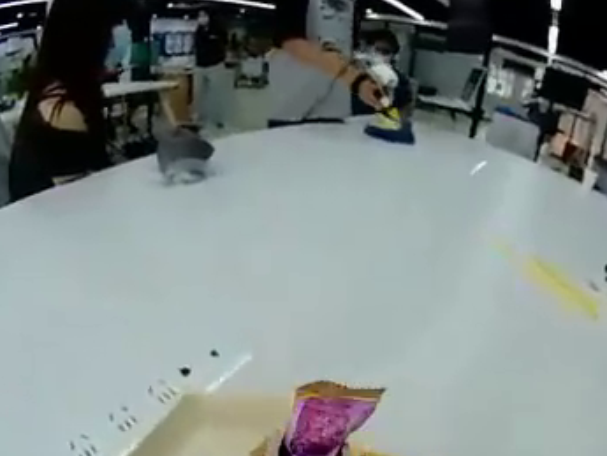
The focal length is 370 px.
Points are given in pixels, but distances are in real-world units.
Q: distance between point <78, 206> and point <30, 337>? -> approx 33.4 cm
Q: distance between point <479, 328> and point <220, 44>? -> approx 471.6 cm
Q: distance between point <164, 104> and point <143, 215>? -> approx 300.5 cm
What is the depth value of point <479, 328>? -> 38.5 cm, roughly.
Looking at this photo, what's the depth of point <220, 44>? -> 422.9 cm.
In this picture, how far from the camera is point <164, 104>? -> I'd estimate 314.8 cm.
